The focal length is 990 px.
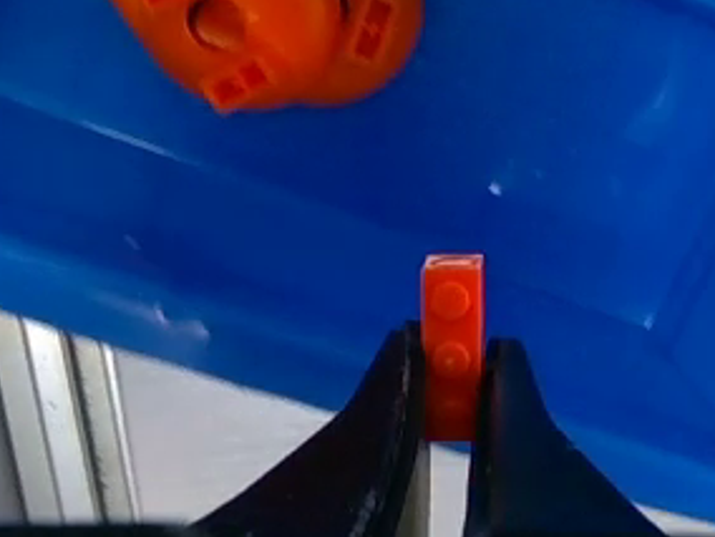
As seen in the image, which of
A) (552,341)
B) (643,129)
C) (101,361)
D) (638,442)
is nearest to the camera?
(638,442)

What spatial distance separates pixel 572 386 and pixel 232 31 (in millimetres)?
105

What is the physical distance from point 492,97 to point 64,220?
106 millimetres

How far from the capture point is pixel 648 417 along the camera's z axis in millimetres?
198

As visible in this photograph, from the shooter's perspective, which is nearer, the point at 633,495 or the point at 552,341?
the point at 633,495

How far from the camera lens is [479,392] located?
121 mm

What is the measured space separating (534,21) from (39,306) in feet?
0.430

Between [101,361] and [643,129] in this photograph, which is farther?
[101,361]

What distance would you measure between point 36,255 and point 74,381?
0.113m

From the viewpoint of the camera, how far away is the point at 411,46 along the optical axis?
0.228 meters

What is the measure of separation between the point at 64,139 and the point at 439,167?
0.281ft

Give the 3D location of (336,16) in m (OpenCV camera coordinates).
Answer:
(-0.004, -0.055, 0.215)

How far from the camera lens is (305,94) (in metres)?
0.224

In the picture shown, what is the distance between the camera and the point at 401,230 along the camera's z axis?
9.79 inches

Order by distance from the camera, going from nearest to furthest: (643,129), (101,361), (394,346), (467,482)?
(467,482) → (394,346) → (643,129) → (101,361)

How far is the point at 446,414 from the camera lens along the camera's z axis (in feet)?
0.355

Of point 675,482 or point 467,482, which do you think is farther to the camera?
point 675,482

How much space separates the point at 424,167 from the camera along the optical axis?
9.60 inches

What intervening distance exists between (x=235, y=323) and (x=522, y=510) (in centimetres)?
9.6

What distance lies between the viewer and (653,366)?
234 millimetres

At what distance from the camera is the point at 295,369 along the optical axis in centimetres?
17.3

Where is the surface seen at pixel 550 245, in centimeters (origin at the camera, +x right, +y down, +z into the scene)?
(5.0, -0.6, 25.2)

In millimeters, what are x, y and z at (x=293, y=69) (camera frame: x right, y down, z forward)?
(-13, -43, 215)
